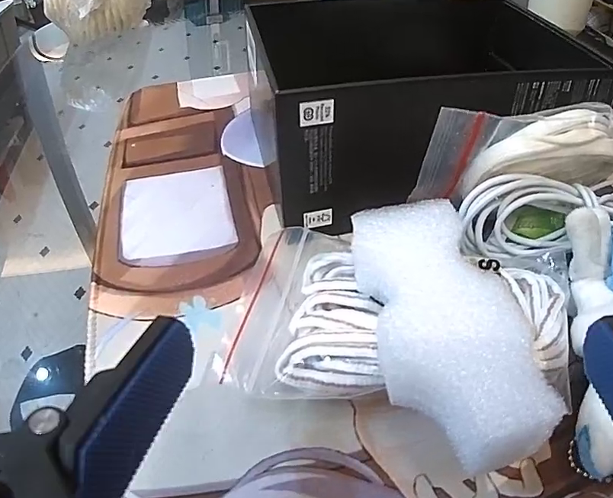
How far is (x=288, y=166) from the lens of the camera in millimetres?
177

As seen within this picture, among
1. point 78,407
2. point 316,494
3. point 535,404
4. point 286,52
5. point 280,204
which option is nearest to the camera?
point 78,407

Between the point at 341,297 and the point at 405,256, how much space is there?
0.027m

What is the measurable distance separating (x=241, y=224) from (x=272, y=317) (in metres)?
0.055

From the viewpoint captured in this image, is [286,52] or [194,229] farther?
[286,52]

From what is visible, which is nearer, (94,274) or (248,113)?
(94,274)

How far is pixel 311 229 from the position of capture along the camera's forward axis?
204 mm

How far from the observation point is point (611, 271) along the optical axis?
149 mm

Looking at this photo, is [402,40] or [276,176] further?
[402,40]

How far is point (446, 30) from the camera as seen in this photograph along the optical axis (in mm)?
265

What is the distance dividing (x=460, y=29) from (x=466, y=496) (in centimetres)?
26.6

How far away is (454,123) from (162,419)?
12.8 centimetres

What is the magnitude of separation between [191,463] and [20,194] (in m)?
0.197

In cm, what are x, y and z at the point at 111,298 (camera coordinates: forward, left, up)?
(18.8, 8.4, -2.3)

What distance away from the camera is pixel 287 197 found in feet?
0.614

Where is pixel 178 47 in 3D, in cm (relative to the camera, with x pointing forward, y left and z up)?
(38.7, 12.3, 17.6)

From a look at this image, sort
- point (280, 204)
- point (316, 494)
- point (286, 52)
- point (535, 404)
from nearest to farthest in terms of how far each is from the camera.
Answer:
1. point (535, 404)
2. point (316, 494)
3. point (280, 204)
4. point (286, 52)

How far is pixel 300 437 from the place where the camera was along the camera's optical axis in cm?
14.6

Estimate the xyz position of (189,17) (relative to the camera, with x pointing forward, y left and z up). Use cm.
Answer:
(45.2, 13.6, 24.2)

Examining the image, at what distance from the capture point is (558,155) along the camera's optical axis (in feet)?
0.521

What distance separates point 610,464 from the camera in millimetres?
113

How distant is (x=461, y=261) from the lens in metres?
0.138

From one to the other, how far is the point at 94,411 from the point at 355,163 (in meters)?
0.136
